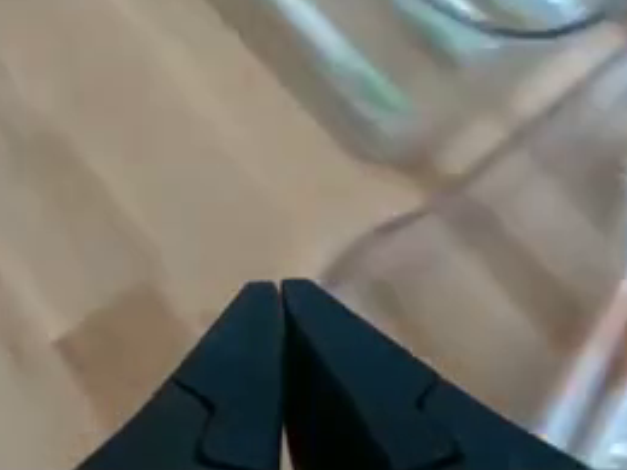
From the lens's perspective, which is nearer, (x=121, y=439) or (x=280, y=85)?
(x=121, y=439)

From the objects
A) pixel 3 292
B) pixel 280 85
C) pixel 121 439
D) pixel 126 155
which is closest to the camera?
pixel 121 439

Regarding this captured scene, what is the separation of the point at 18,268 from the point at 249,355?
0.194 m

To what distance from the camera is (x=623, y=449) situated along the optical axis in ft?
0.851

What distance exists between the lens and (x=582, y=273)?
28.8 cm

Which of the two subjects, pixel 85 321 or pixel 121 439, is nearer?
pixel 121 439

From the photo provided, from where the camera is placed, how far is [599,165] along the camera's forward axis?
30.2cm

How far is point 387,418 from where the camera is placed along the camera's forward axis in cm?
6.9

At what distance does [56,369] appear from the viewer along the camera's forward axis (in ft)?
0.799

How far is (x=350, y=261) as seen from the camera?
274mm

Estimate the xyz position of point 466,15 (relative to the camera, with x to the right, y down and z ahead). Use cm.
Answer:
(5.8, -8.5, 30.6)

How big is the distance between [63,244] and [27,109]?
0.053 m

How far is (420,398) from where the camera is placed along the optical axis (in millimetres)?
73

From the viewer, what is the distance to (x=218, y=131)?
280mm

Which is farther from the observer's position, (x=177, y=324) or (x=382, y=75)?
(x=382, y=75)

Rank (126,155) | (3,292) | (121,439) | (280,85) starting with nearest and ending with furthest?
(121,439) < (3,292) < (126,155) < (280,85)

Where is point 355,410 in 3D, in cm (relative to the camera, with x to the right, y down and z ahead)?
(0.3, 1.5, 7.0)

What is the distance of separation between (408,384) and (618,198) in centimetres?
24.7

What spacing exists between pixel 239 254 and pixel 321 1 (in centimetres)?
10.4

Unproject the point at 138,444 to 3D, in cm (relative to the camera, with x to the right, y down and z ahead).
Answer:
(-1.4, 1.6, 6.2)

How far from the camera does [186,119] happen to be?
28.0cm

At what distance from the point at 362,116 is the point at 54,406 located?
0.481 ft
